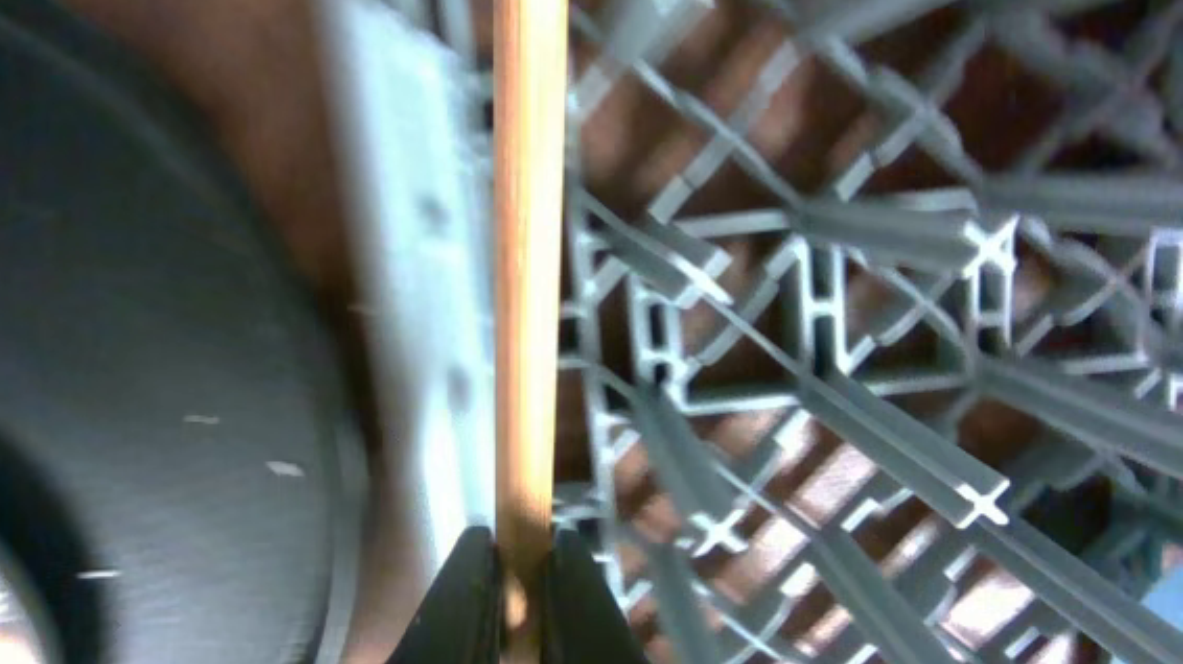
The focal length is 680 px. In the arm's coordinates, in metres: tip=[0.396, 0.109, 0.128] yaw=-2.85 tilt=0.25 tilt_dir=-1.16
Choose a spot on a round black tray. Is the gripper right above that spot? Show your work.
Round black tray: at (111, 401)
Going straight down, the gripper lands at: (506, 563)
Offset right in the image ≈ -0.141 m
Offset up in the image ≈ -0.021 m (measured parallel to the ground, though from here the point appears above the landing spot)
Image right, in the arm's axes = (cos(yaw), sin(yaw)) = (cos(-2.85), sin(-2.85)) = (-0.958, -0.287)
Image up, in the arm's axes = (-sin(yaw), cos(yaw)) = (0.287, -0.958)
Move = offset right * image right + offset up * image up = -0.141 * (-0.958, -0.287) + (-0.021) * (0.287, -0.958) = (0.129, 0.061) m
New position = tip + move = (0.396, 0.109) + (0.129, 0.061) = (0.525, 0.170) m
Length of the move = sqrt(0.129^2 + 0.061^2) = 0.143 m
Lined up (within 0.02 m)? 0.143 >= 0.02, so no
